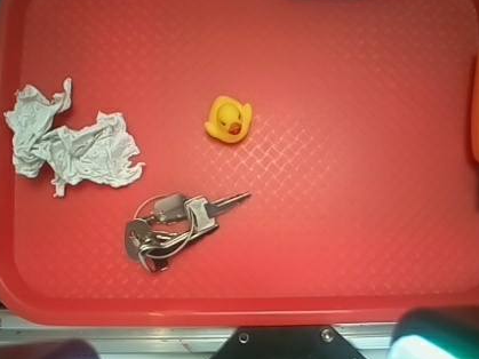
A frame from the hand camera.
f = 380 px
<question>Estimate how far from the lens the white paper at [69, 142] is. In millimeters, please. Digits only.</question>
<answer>260</answer>
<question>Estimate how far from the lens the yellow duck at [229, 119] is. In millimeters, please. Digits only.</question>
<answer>267</answer>
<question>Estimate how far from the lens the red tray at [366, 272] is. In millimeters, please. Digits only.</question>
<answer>285</answer>
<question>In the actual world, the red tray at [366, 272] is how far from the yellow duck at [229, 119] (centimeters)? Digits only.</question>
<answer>15.2</answer>
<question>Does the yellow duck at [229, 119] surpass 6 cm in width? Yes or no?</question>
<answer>No.</answer>
